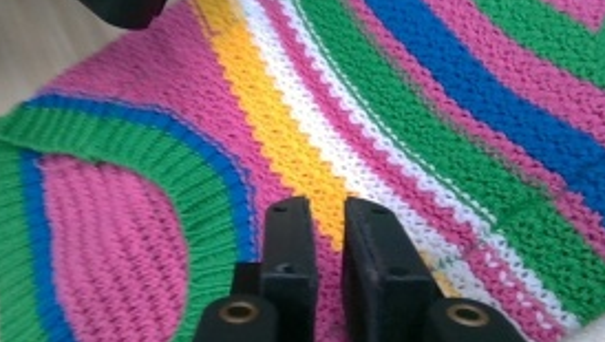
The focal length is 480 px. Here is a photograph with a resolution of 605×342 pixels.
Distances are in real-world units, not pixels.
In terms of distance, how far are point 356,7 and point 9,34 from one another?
15.4cm

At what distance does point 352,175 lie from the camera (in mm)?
136

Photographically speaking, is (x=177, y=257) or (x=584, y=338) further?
(x=177, y=257)

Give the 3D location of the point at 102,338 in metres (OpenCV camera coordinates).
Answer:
(-0.057, 0.048, 0.130)

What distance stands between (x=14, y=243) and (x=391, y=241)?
0.130 m

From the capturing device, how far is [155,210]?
14.4 cm

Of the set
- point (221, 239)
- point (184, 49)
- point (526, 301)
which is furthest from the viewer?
point (184, 49)

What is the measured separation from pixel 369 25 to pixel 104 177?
0.100m

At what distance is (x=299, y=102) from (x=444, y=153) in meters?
0.047

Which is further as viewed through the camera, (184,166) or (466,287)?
(184,166)

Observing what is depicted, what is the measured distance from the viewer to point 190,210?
0.453ft

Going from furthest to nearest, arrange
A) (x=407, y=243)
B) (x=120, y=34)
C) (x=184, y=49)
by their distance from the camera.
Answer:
(x=120, y=34) > (x=184, y=49) > (x=407, y=243)

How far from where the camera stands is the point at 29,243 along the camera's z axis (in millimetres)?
150

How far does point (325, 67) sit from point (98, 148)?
8.0cm

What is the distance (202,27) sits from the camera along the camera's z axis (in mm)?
175

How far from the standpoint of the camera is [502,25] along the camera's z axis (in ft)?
0.496

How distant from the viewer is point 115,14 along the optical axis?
14.3cm

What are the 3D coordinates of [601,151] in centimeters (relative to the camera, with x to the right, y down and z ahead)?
(7.4, -0.5, 12.3)

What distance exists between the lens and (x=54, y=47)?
199 mm

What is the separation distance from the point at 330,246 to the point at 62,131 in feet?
0.357

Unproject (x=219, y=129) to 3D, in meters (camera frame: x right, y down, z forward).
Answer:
(-0.027, -0.013, 0.154)

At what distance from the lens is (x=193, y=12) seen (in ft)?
0.589
